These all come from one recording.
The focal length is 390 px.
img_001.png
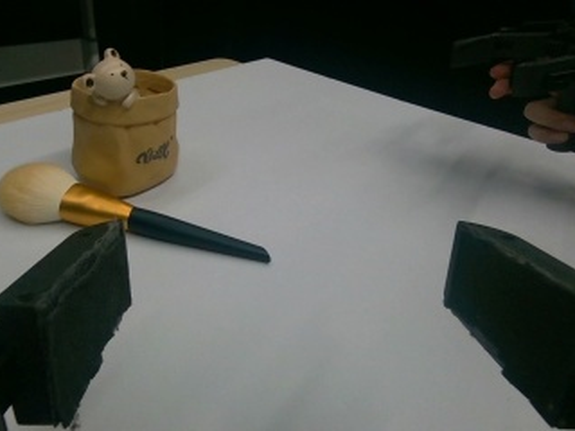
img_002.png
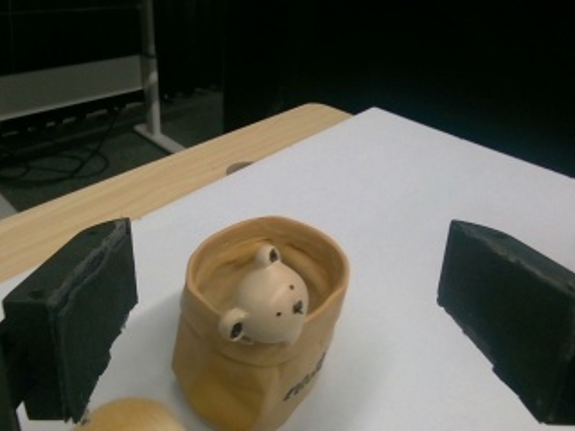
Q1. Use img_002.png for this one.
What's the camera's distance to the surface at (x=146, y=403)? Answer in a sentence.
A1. The depth at the surface at (x=146, y=403) is 16.7cm.

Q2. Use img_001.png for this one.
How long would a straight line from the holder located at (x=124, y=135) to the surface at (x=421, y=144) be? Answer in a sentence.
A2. The distance from the holder located at (x=124, y=135) to the surface at (x=421, y=144) is 34.7cm.

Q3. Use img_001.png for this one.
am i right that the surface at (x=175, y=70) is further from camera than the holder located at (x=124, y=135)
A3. yes

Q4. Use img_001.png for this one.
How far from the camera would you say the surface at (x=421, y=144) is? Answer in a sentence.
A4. From the lens, the surface at (x=421, y=144) is about 47.9cm away.

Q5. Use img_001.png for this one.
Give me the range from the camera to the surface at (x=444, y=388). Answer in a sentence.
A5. Looking through the camera, the surface at (x=444, y=388) is about 21.4cm away.

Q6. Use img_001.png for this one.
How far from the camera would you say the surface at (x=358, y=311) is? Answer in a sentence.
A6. Looking through the camera, the surface at (x=358, y=311) is about 24.6cm away.

